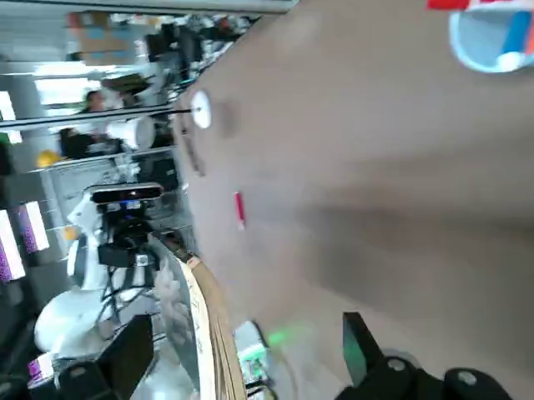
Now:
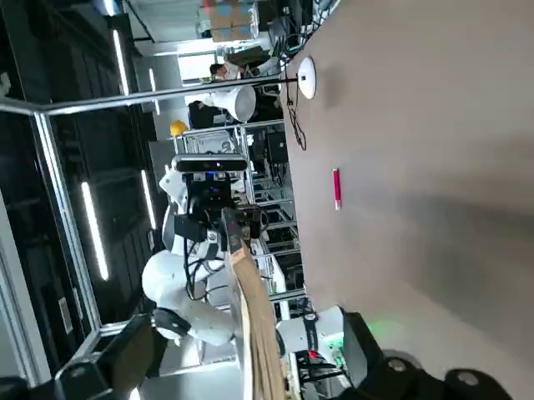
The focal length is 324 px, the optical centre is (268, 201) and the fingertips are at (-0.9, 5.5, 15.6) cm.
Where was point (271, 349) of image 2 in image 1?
[230, 348]
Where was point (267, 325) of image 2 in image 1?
[228, 320]
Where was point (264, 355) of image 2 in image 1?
[224, 354]
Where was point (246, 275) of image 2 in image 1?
[203, 277]
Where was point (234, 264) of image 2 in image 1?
[191, 269]
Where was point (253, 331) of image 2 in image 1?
[213, 329]
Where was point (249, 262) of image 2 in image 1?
[203, 267]
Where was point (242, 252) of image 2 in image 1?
[194, 259]
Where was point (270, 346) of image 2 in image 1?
[230, 345]
